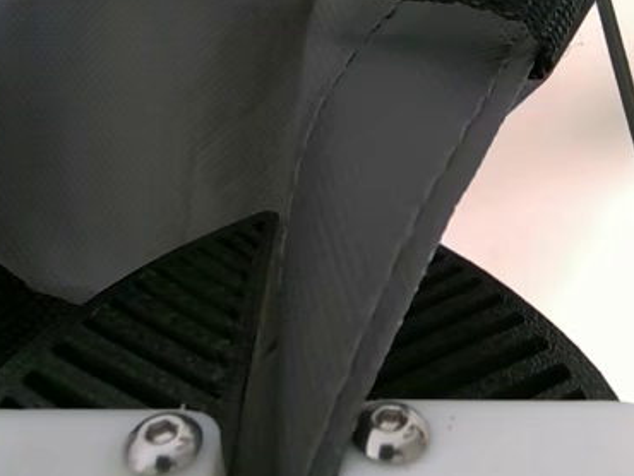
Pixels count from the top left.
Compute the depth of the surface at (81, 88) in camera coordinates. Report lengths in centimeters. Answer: From the viewpoint of this photo, the surface at (81, 88) is 24.7 cm away.
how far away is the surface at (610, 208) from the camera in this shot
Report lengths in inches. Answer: Seen from the camera, the surface at (610, 208) lies at a depth of 18.9 in.
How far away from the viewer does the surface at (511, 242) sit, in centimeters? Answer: The surface at (511, 242) has a depth from the camera of 43.9 cm.
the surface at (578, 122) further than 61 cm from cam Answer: nope
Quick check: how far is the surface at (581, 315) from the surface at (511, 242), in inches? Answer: Measured in 3D, the distance from the surface at (581, 315) to the surface at (511, 242) is 3.1 in.
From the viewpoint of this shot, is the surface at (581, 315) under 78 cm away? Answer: yep
